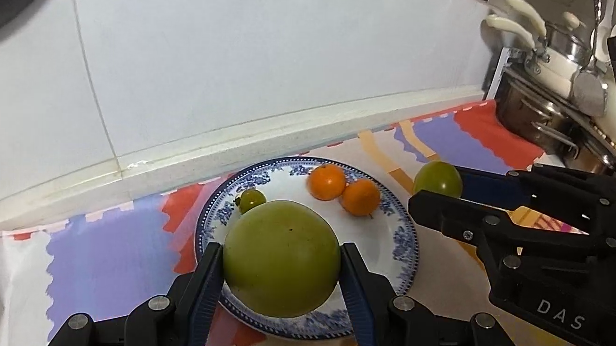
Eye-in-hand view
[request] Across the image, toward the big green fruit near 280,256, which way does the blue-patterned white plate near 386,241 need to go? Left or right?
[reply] Left
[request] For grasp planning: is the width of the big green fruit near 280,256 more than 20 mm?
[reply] Yes
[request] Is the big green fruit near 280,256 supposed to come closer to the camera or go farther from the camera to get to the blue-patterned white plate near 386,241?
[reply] Farther
